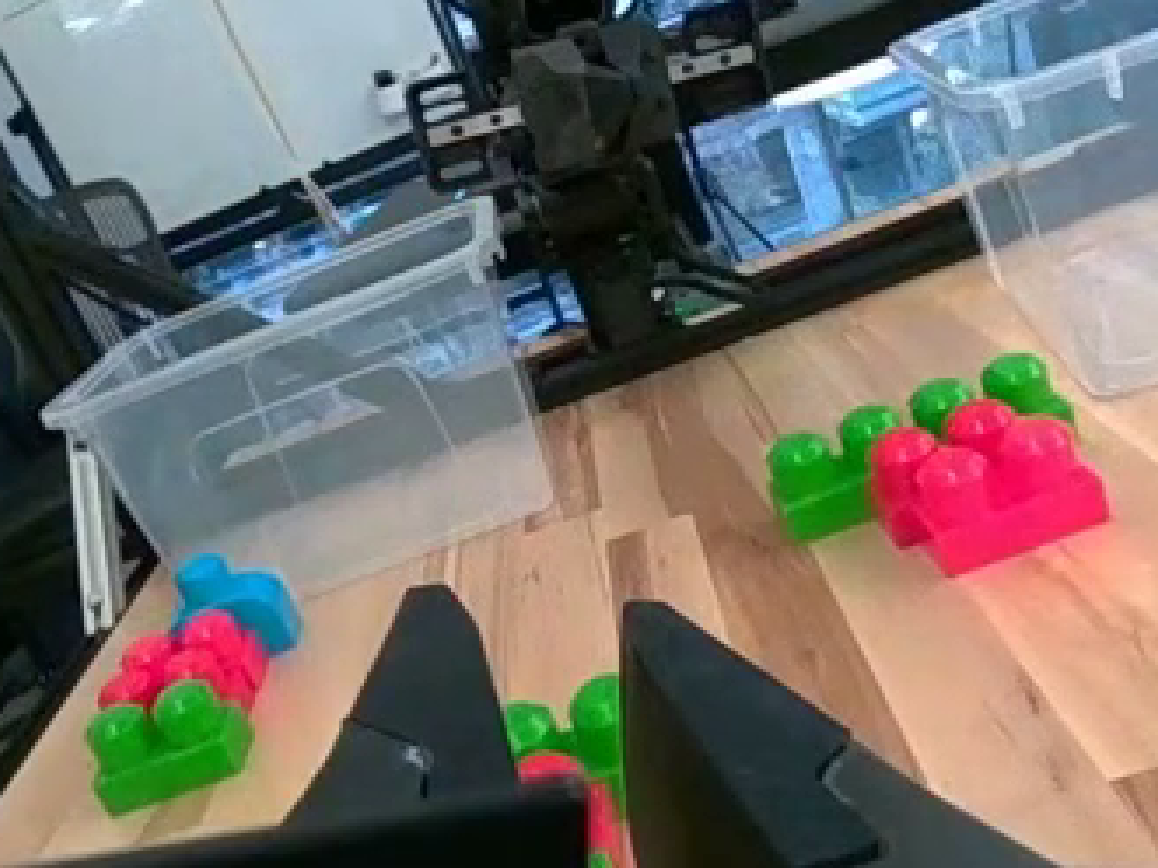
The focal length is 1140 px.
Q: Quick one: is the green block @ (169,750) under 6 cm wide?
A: Yes.
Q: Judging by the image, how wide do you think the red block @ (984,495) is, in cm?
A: About 7.3 cm.
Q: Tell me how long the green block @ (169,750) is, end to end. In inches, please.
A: About 2.6 in.
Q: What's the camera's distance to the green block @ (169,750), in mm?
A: About 479 mm.
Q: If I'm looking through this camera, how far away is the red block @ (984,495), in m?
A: About 0.412 m.
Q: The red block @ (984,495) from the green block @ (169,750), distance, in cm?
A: About 34.3 cm.
